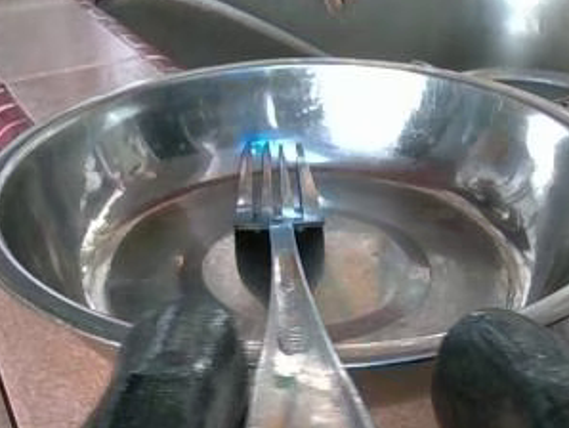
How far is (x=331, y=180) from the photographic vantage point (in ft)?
0.75

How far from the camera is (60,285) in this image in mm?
167

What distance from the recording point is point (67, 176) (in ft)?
0.65

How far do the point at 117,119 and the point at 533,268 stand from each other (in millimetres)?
116

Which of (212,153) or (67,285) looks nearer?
(67,285)

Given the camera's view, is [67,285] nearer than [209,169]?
Yes

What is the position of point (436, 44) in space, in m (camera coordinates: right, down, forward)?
(0.126, -0.140, 0.654)

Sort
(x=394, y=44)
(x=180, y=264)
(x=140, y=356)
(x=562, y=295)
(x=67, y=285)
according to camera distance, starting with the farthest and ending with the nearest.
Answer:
(x=394, y=44)
(x=180, y=264)
(x=67, y=285)
(x=562, y=295)
(x=140, y=356)

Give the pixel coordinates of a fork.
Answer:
[293,375]

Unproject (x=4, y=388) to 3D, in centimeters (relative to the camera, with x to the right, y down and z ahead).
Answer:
(-5.8, 3.6, 15.6)

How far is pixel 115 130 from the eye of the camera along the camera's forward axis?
213mm

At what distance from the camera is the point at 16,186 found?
0.18 metres

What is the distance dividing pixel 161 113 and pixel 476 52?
19.59 inches

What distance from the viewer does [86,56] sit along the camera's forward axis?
0.35m

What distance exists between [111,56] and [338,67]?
15.1 centimetres

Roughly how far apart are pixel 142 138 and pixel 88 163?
1.9 cm

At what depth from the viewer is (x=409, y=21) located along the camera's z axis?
63.4 cm

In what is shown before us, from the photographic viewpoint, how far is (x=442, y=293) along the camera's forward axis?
7.20 inches
